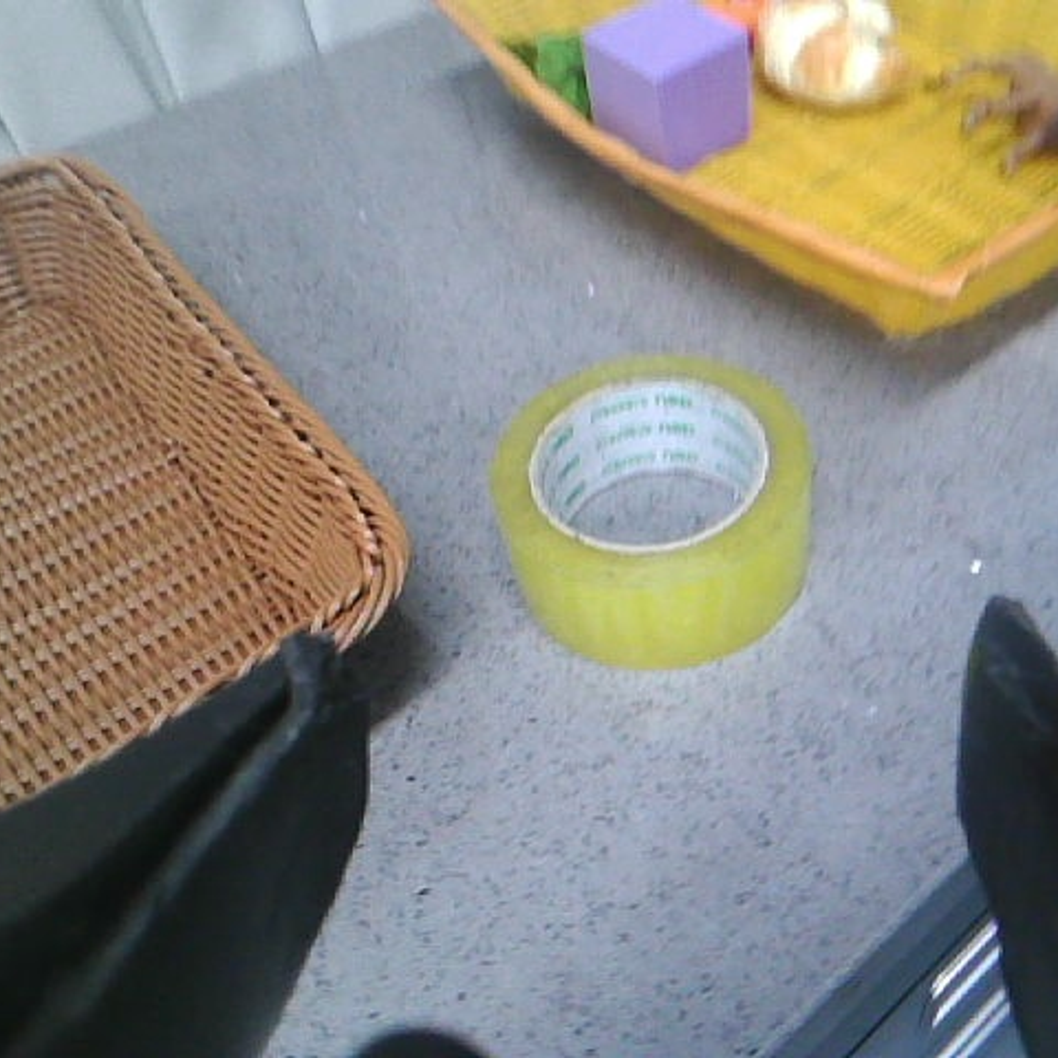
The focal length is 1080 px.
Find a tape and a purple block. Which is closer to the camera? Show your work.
Tape: pixel (666, 605), depth: about 34.0 cm
Purple block: pixel (666, 65), depth: about 51.3 cm
Depths: 34.0 < 51.3
Closer: tape
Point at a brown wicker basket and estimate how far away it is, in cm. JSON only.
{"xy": [181, 519], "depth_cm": 40.9}
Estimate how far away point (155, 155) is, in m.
0.624
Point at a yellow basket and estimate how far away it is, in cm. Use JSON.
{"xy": [891, 210], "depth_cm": 51.8}
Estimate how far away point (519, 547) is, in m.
0.347
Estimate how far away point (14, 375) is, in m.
0.475
